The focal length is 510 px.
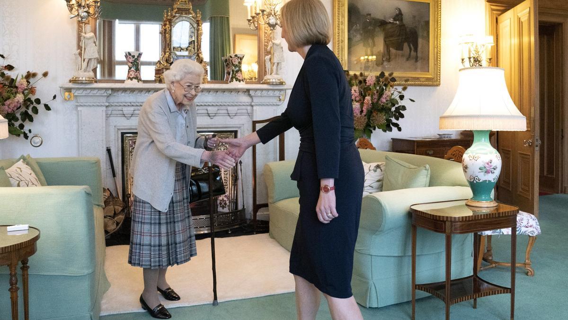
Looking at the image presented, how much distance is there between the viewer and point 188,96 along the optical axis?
2754 mm

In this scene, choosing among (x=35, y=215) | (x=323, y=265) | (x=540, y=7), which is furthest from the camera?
(x=540, y=7)

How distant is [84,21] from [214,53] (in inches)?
51.5

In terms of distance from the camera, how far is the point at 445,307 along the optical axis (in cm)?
274

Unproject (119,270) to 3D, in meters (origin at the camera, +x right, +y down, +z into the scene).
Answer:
(-1.21, 0.81, 3.74)

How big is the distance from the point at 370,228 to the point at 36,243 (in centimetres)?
173

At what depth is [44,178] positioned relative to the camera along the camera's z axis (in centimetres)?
368

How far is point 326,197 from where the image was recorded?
1847 mm

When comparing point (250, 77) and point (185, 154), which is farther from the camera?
point (250, 77)

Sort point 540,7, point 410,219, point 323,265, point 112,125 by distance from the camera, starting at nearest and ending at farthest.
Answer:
point 323,265 < point 410,219 < point 112,125 < point 540,7

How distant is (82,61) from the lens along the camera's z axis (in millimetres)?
4848

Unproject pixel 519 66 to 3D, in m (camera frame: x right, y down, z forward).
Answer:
(2.75, -1.09, 5.92)

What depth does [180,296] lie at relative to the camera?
3.20m

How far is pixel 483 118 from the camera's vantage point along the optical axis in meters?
2.83

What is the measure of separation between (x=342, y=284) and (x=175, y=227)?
1246mm

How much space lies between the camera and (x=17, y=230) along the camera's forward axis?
225 centimetres

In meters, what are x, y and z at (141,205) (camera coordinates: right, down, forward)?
(-0.77, 0.24, 2.75)

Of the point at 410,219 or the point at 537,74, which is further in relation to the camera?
the point at 537,74

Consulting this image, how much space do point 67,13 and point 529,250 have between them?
15.0 feet

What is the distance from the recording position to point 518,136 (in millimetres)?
5879

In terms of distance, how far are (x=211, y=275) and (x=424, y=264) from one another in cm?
148

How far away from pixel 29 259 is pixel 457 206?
7.43ft

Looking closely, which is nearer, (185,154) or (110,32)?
(185,154)
